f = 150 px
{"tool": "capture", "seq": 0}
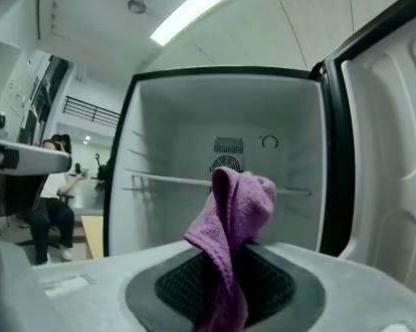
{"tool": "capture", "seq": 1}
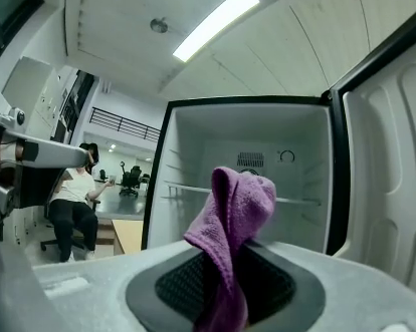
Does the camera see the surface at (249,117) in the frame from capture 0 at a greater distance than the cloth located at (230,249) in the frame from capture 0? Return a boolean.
True
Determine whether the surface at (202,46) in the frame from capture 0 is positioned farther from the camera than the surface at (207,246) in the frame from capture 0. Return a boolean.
True
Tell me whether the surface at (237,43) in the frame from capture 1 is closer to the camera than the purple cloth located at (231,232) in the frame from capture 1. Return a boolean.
False
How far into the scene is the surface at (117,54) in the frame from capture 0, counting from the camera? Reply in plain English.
Its depth is about 2066 mm.
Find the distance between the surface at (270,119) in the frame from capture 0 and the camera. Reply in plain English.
372 mm or so.
